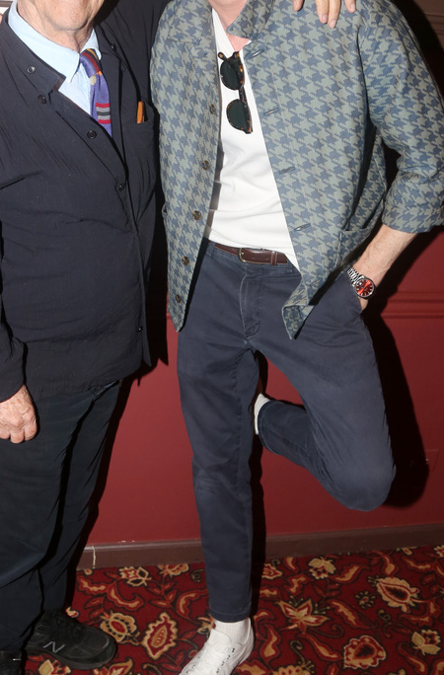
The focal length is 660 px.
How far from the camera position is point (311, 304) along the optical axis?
5.75 feet

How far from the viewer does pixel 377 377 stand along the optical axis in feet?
5.92

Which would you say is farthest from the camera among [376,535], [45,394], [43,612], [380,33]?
[376,535]

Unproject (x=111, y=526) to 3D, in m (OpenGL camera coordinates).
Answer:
(-0.42, -0.70, -2.55)

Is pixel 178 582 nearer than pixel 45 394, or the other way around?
pixel 45 394

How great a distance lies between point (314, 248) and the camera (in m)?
1.66

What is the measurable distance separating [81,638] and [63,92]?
1.71 metres

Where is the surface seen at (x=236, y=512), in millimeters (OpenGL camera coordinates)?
(40, -523, -2078)

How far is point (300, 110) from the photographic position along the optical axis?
1545 mm

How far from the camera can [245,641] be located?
2.21 metres

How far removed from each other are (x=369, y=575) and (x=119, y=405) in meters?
1.17

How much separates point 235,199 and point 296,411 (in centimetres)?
70

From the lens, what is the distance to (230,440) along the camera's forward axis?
2044 millimetres

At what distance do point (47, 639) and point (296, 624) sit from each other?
0.84 metres

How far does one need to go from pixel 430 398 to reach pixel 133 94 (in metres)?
1.62

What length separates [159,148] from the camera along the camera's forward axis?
1.78 m

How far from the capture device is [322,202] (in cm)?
162

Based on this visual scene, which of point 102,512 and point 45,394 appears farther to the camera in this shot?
point 102,512

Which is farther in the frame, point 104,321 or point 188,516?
point 188,516

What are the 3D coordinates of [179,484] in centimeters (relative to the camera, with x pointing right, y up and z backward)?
(-16, -54, -253)

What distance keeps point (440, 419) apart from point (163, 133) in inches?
63.2

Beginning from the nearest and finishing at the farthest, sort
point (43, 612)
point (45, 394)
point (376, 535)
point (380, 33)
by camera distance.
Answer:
point (380, 33) < point (45, 394) < point (43, 612) < point (376, 535)

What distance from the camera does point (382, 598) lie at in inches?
100
